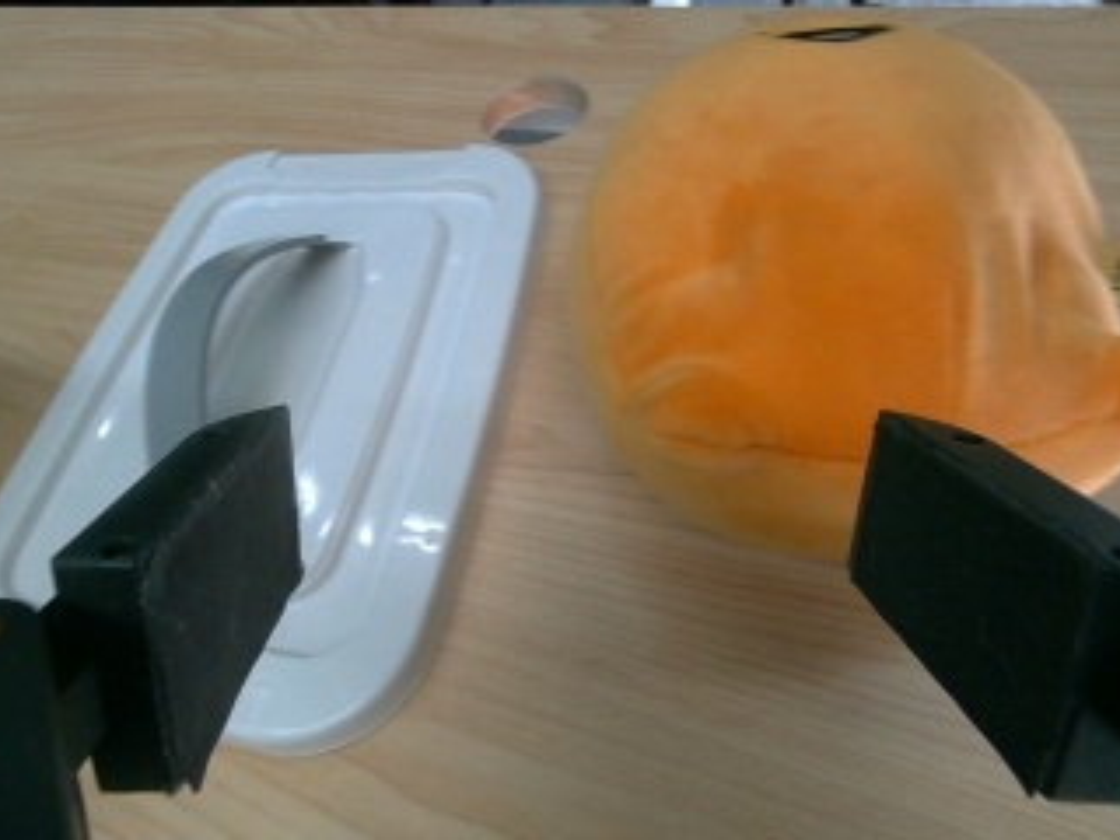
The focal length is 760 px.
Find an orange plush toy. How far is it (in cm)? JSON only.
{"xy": [838, 253], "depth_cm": 14.5}
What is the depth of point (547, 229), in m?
0.301
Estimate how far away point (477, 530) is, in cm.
23.5
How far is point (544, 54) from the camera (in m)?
0.369
